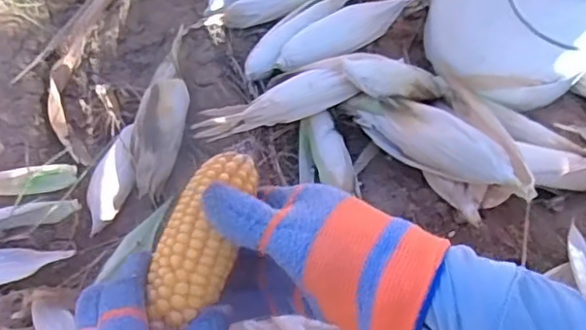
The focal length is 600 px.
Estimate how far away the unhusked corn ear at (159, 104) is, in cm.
94.7
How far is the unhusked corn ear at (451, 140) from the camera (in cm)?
82.2
